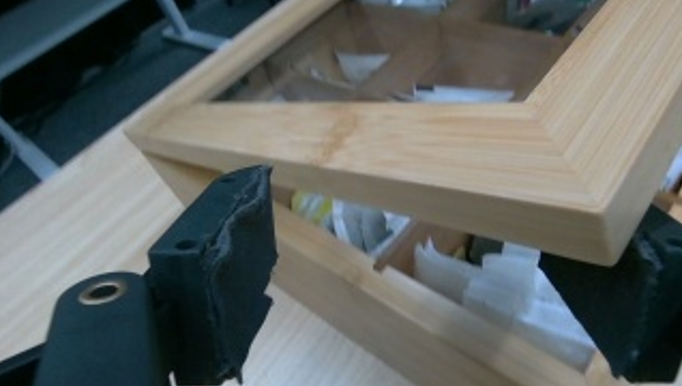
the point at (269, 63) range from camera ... 26.6 cm
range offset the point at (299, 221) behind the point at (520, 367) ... 5.8 cm
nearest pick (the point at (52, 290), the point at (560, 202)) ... The point at (560, 202)
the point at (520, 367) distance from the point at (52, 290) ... 28.8 cm
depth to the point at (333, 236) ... 16.8 cm
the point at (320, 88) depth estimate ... 24.1 cm
